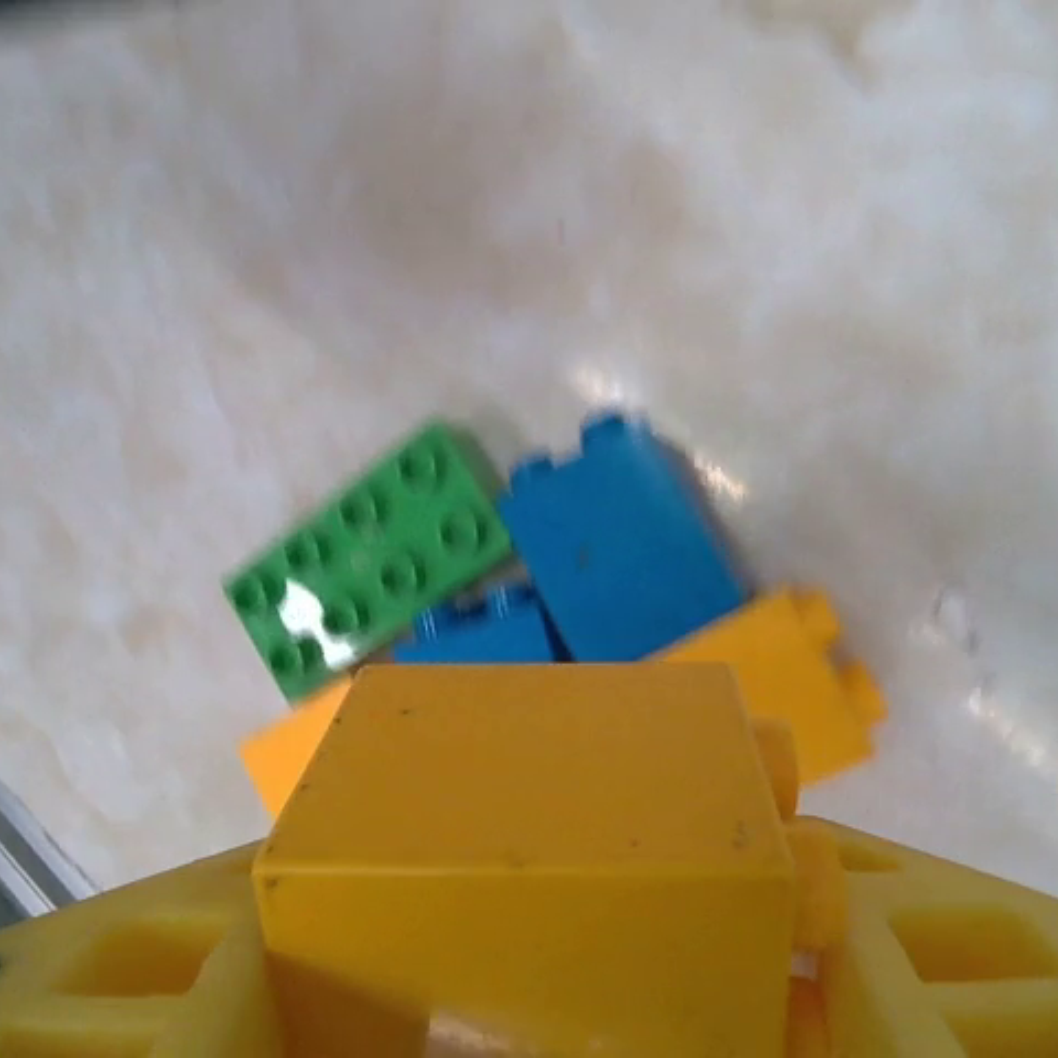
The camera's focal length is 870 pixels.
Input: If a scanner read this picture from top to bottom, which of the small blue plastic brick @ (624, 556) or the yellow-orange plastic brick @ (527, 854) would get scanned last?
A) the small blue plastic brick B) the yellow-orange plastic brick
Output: B)
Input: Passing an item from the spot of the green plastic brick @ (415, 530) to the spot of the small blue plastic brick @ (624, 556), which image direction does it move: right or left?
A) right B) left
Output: A)
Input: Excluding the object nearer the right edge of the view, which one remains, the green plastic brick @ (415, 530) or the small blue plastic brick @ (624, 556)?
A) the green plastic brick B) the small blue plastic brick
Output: A)
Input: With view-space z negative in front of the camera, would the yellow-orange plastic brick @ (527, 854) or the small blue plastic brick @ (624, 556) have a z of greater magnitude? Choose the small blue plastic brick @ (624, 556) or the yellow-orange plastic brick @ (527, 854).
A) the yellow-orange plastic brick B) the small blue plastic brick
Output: B)
